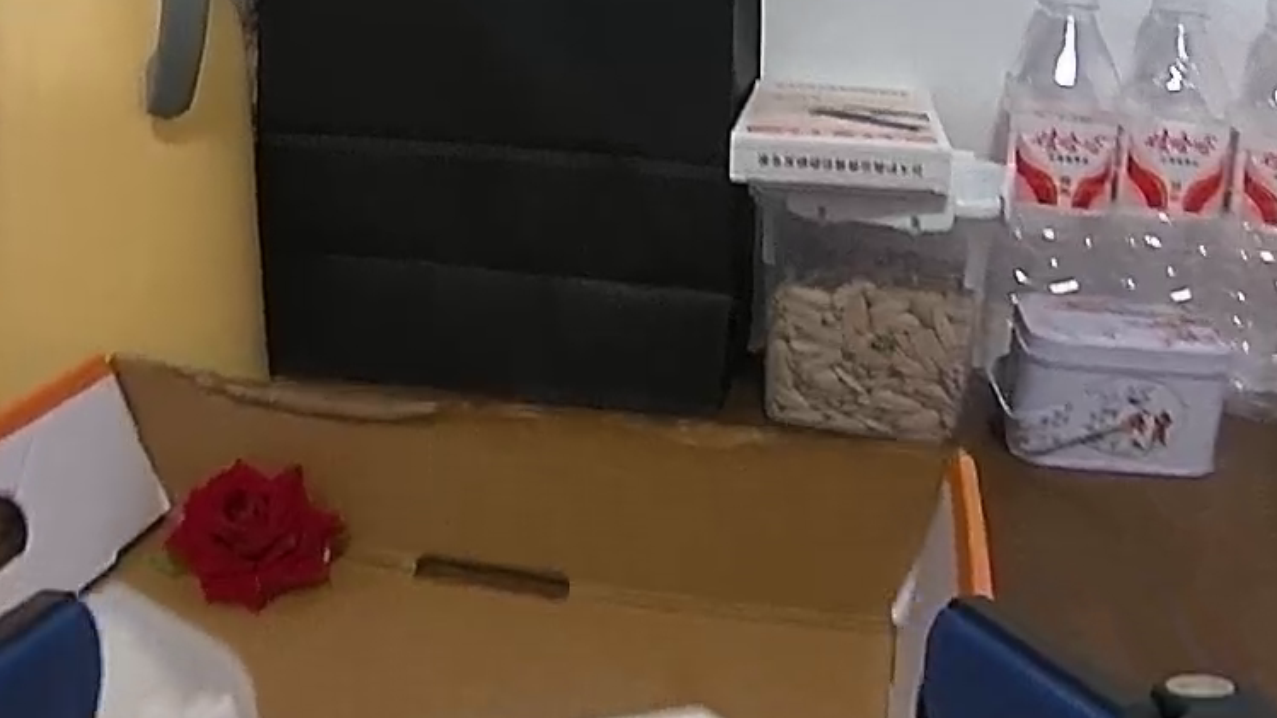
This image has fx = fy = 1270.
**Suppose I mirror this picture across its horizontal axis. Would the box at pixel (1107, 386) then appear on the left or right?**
right

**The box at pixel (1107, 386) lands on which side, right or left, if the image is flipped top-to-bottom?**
right

